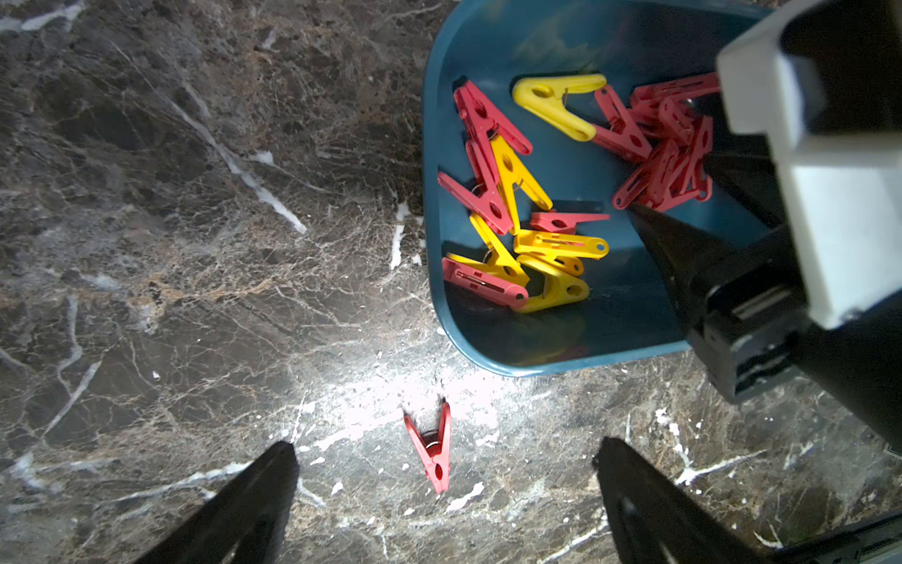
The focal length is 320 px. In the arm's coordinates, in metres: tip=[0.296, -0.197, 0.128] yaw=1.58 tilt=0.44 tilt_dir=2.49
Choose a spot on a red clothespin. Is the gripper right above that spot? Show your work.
Red clothespin: pixel (433, 451)
Spot straight below the gripper: (394, 335)
Offset right in the image ≈ 0.023 m
Offset up in the image ≈ -0.074 m
Image right, in the arm's axes = (cos(yaw), sin(yaw)) = (cos(1.58), sin(1.58)) = (-0.009, 1.000)
Image up, in the arm's axes = (-sin(yaw), cos(yaw)) = (-1.000, -0.009)
Move = offset right × image right + offset up × image up = 0.023 × (-0.009, 1.000) + (-0.074) × (-1.000, -0.009) = (0.074, 0.024) m
Target = tip + move = (0.296, -0.197) + (0.074, 0.024) = (0.370, -0.173) m
Length of the move = √(0.074² + 0.024²) = 0.078 m
Lined up (within 0.02 m)? 0.078 ≥ 0.02, so no
